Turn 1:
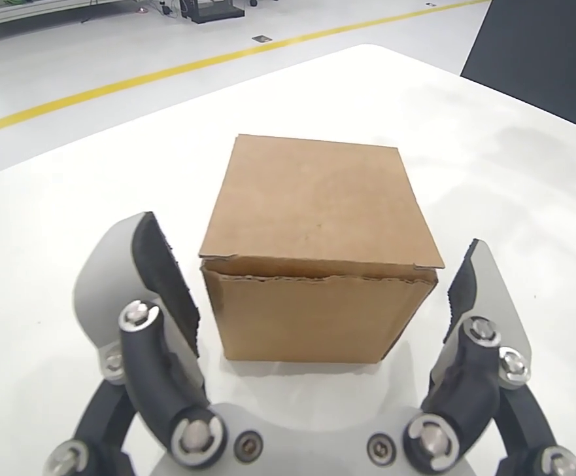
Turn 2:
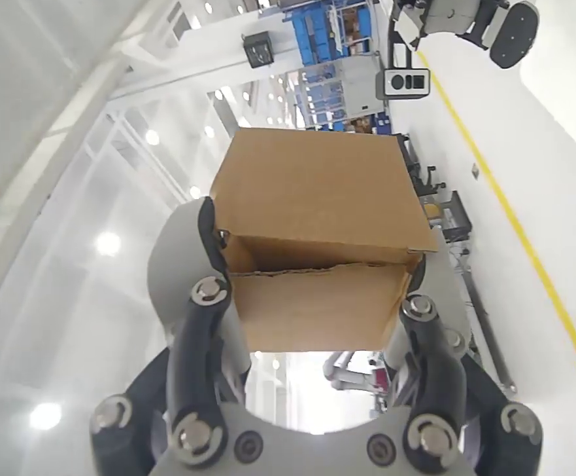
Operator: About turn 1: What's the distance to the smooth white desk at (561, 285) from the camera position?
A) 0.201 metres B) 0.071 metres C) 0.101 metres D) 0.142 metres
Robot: A
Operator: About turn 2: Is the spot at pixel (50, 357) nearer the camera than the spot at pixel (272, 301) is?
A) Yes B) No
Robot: B
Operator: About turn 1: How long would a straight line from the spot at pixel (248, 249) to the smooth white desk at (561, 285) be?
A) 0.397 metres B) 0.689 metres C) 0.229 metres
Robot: C
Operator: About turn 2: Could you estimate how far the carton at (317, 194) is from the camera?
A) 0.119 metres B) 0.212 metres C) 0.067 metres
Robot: A
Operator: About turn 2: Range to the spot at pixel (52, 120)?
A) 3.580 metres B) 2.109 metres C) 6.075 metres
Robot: C
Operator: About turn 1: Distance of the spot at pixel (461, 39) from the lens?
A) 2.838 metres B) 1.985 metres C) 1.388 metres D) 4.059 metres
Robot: A
